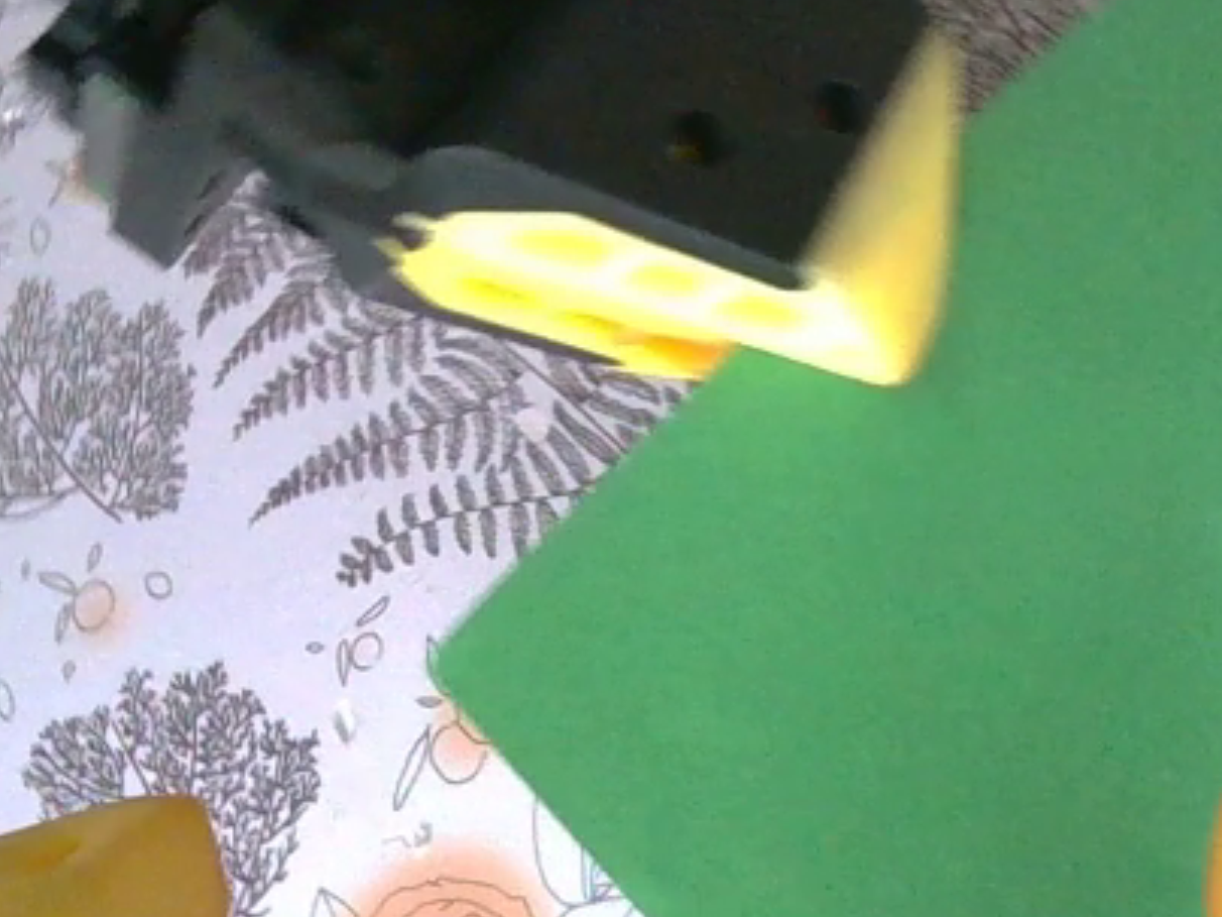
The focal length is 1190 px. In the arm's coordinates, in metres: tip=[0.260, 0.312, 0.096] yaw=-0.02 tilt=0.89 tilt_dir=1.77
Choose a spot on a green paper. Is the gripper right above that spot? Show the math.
Green paper: at (1117, 491)
Spot straight below the gripper: (802, 870)
Error right in the image ~ 0.038 m
Error up in the image ~ 0.041 m
Image right, in the arm's axes = (cos(yaw), sin(yaw)) = (cos(-0.02), sin(-0.02)) = (1.000, -0.020)
Image up, in the arm's axes = (-sin(yaw), cos(yaw)) = (0.020, 1.000)
Move = error right * image right + error up * image up = 0.038 * (1.000, -0.020) + 0.041 * (0.020, 1.000) = (0.039, 0.040) m
Goal = tip + move = (0.260, 0.312) + (0.039, 0.040) = (0.299, 0.352) m
Distance to move = sqrt(0.039**2 + 0.040**2) = 0.056 m
Lined up (within 0.02 m)? 0.056 >= 0.02, so no
